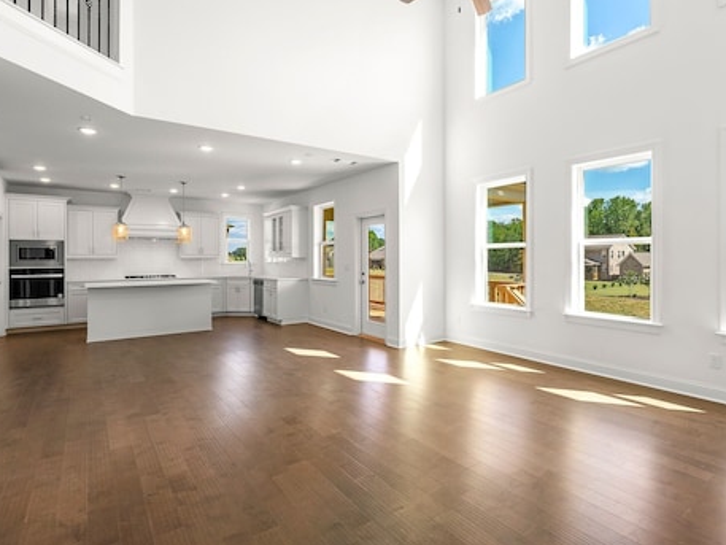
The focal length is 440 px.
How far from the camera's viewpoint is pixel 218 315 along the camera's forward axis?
10363 mm

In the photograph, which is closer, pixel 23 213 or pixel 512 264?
pixel 512 264

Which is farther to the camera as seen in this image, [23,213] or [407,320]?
[23,213]

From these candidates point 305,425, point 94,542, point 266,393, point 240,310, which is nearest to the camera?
point 94,542

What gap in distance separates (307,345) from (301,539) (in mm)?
4628

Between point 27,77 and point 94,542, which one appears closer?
point 94,542

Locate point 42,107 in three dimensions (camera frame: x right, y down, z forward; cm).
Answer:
(-290, -153, 430)

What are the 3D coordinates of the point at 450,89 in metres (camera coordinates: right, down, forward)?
(1.35, -2.78, 6.42)

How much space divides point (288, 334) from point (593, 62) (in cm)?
601

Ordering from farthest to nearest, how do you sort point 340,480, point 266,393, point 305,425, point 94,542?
point 266,393
point 305,425
point 340,480
point 94,542

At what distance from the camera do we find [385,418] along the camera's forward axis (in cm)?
358

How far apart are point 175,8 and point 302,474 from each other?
180 inches

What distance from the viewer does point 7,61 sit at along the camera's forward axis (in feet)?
10.7

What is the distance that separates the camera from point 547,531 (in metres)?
2.02

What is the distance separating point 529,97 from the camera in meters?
5.17

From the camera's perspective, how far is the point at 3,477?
114 inches

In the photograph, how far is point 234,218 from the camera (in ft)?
35.6

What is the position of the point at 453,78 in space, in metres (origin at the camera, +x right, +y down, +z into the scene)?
(1.39, -2.92, 6.35)

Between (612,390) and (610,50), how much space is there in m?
3.52

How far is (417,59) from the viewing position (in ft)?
20.4

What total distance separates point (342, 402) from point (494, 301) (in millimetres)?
2967

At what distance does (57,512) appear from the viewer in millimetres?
2449

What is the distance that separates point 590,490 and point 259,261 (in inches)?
383
